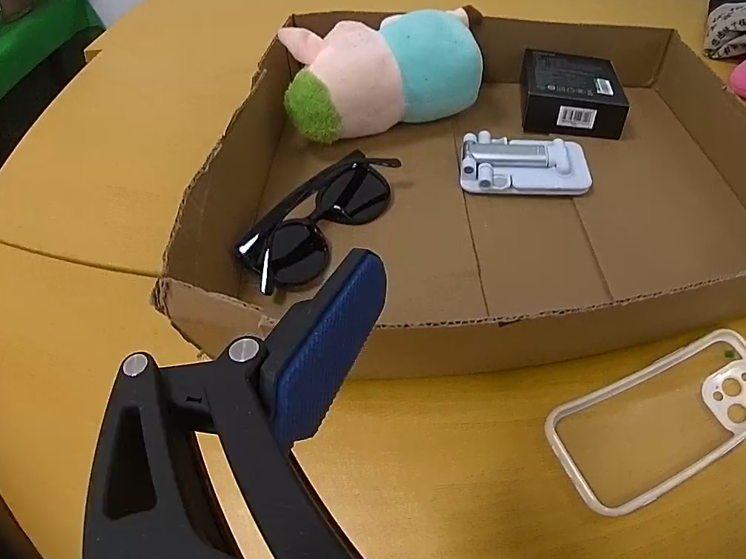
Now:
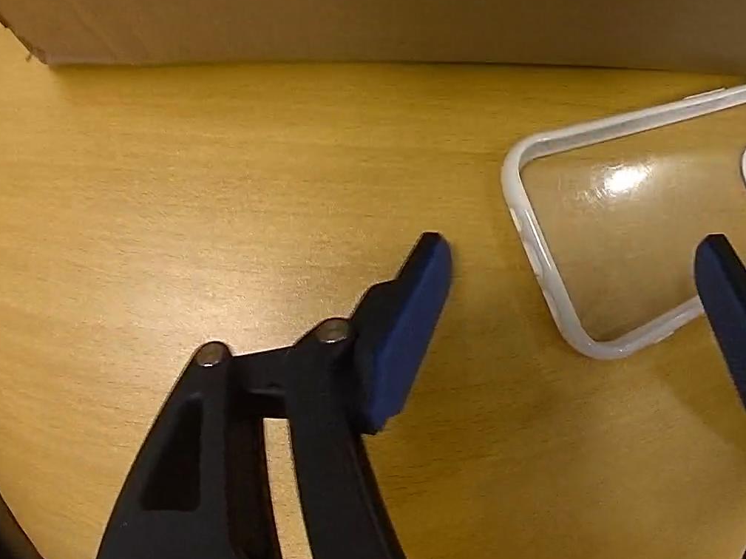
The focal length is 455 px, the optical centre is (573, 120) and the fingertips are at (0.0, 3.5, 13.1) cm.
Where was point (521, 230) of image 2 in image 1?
[559, 456]
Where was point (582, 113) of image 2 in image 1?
[592, 385]
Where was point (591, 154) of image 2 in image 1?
[600, 407]
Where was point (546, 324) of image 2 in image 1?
[576, 504]
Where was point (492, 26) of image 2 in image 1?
[526, 355]
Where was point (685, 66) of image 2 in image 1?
[661, 335]
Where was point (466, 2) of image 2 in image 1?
[510, 351]
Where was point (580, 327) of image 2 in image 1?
[597, 502]
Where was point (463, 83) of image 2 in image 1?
[513, 381]
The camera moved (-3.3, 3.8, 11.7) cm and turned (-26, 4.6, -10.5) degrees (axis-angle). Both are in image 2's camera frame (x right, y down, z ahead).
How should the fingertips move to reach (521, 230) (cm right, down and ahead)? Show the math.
Match in image 1: (559, 456)
Lens distortion: too large to triangulate
Depth by eye ~ 13.1 cm
Right of the camera = (x - centre x) * depth / focal length = (521 - 573) * 13.1 / 455 = -1.5 cm
Down from the camera = (y - centre y) * depth / focal length = (230 - 120) * 13.1 / 455 = 3.2 cm
Offset = (right, down, depth) - fingertips = (-1.5, 3.2, 13.1) - (0.0, 3.5, 13.1) = (-1.5, -0.3, 0.0) cm
Would closing now pinch that exact spot? yes
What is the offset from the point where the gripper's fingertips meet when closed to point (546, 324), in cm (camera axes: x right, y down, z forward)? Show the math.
Match in image 1: (576, 504)
Lens distortion: too large to triangulate
Depth by eye ~ 12.5 cm
Right of the camera ~ -0.8 cm
Down from the camera ~ 6.1 cm
Offset = (right, down, depth) - fingertips = (-0.8, 6.1, 12.5) - (0.0, 3.5, 13.1) = (-0.8, 2.6, -0.6) cm
Would closing now pinch that exact spot? no
